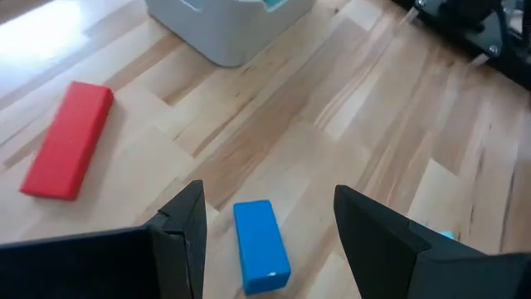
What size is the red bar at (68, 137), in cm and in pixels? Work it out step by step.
Physical size: about 9.2 cm
Opposite edges: (46, 197), (90, 83)
Size in pixels = sqrt((90 - 46)^2 + (197 - 83)^2) = 122 px
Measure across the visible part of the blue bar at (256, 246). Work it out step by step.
Physical size: about 3.1 cm
Opposite edges: (238, 249), (283, 243)
Size in pixels = sqrt((283 - 238)^2 + (249 - 243)^2) = 45 px
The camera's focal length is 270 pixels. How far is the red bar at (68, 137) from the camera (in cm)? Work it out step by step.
Depth = focal length * physical size / size in pixels = 270 * 9.2 / 122 = 20.4 cm
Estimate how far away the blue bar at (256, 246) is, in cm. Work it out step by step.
Depth = focal length * physical size / size in pixels = 270 * 3.1 / 45 = 18.6 cm
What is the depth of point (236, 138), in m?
0.237
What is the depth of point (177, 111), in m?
0.235
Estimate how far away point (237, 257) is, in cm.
19.7
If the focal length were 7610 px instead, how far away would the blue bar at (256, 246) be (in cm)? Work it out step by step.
Depth = focal length * physical size / size in pixels = 7610 * 3.1 / 45 = 524.2 cm
